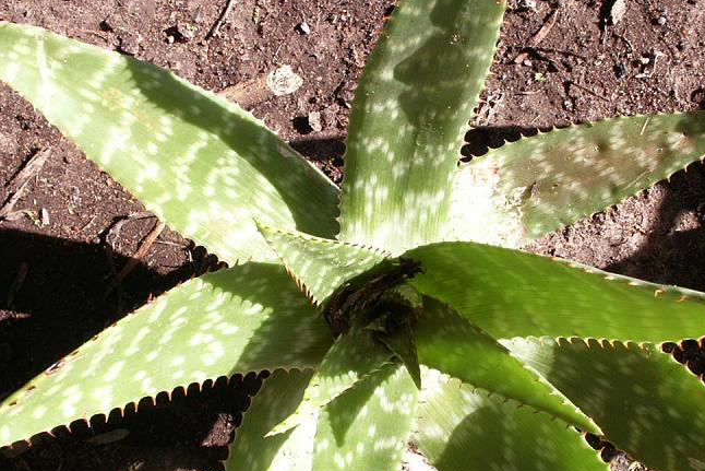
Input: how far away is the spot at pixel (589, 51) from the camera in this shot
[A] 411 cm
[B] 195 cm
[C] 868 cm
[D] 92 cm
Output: D
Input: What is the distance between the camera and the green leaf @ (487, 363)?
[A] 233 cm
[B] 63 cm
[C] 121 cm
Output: B
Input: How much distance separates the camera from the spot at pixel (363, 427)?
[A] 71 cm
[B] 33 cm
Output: A
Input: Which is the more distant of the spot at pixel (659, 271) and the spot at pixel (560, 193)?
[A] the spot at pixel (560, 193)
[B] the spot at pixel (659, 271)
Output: B
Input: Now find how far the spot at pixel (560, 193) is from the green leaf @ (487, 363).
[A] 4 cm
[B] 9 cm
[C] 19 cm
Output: C
